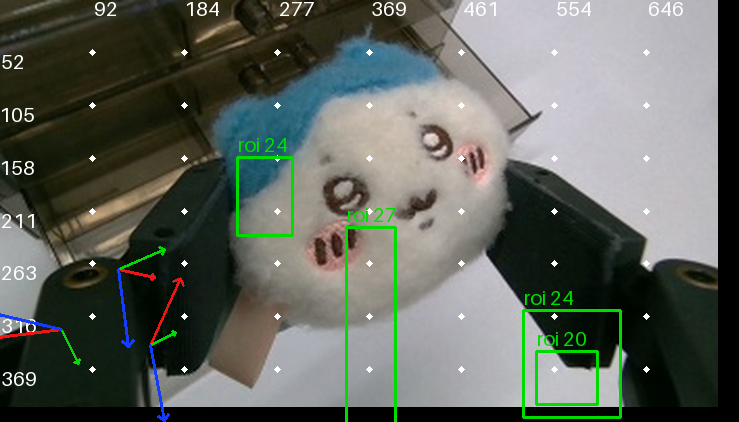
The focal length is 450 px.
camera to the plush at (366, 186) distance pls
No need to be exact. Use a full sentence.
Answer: The camera sees the plush at (366, 186) at a depth of 8 centimetres.
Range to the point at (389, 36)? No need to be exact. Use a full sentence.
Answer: The range from the camera to the point at (389, 36) is 23 centimetres.
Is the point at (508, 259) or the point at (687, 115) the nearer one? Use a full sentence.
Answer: Of the point at (508, 259) and the point at (687, 115), the camera is closer to the point at (508, 259).
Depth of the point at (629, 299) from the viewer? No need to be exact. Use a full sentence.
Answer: The camera sees the point at (629, 299) at a depth of 7 centimetres.
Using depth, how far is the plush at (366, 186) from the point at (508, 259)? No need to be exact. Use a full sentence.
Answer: distance from the plush at (366, 186) to the point at (508, 259) is roughly 4 centimetres
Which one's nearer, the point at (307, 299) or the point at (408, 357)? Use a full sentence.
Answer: In the comparison between the point at (307, 299) and the point at (408, 357), the closer to the camera is the point at (307, 299).
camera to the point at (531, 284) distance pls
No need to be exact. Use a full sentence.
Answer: The camera sees the point at (531, 284) at a depth of 9 centimetres.
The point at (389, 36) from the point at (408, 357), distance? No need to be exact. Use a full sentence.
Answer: The vector from the point at (389, 36) to the point at (408, 357) has a length of 15 centimetres.
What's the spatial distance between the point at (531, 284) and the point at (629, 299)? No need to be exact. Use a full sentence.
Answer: The straight-line distance between the point at (531, 284) and the point at (629, 299) is 2 centimetres.
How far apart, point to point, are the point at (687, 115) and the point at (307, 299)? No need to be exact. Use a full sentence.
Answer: From the point at (687, 115) to the point at (307, 299) it is 31 centimetres.
